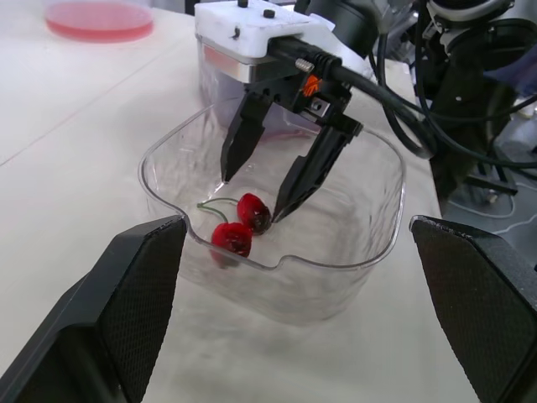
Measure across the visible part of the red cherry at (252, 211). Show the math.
Real size ≈ 3.2 cm
Opposite edges: (240, 199), (268, 228)
Size in pixels = √((268 − 240)² + (228 − 199)²) = 40 px
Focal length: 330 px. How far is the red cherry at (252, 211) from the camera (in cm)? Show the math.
Distance from the camera = focal length × real size ÷ size in pixels = 330 × 3.2 ÷ 40 = 26.4 cm
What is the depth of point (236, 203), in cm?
28.9
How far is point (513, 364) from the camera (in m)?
0.06
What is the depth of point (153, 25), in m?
0.59
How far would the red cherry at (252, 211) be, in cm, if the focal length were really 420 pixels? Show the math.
Distance from the camera = focal length × real size ÷ size in pixels = 420 × 3.2 ÷ 40 = 33.6 cm
